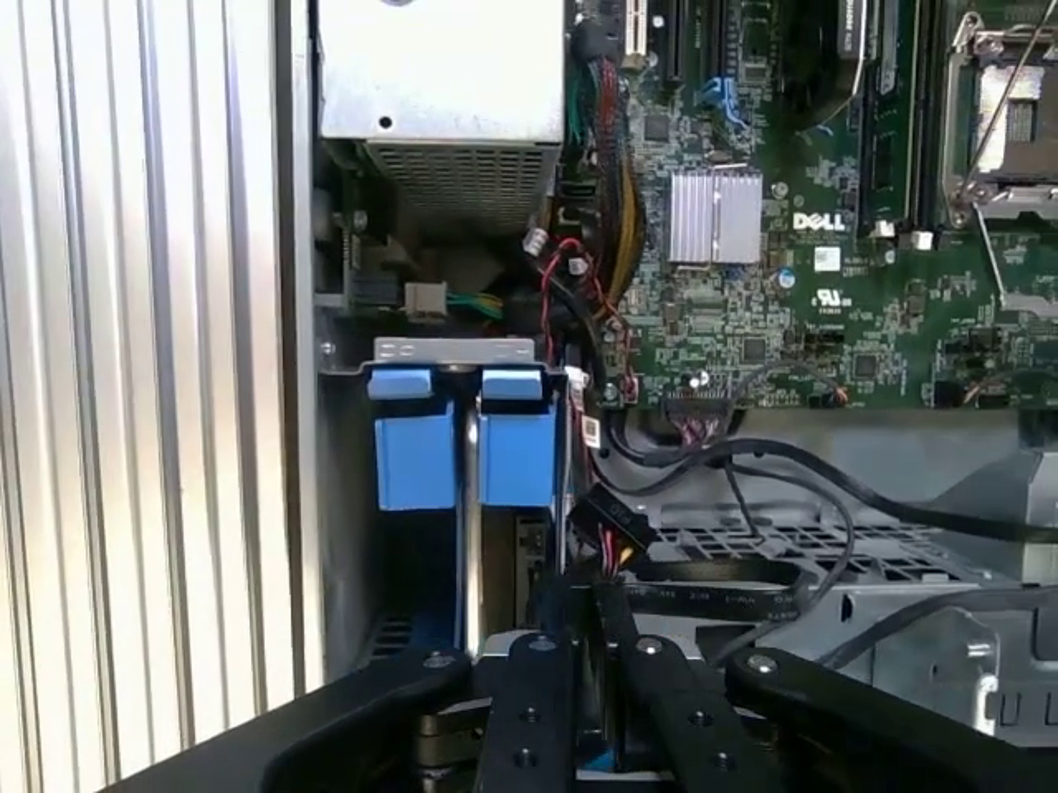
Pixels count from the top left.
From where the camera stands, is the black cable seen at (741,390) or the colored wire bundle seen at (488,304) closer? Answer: the colored wire bundle
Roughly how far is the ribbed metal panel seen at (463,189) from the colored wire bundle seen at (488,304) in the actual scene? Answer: around 0.051 m
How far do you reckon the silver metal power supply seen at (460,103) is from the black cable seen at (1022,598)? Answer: around 0.241 m
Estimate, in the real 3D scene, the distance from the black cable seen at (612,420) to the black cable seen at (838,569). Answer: around 0.121 m
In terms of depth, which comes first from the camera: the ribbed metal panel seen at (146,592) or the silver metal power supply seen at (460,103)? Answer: the silver metal power supply
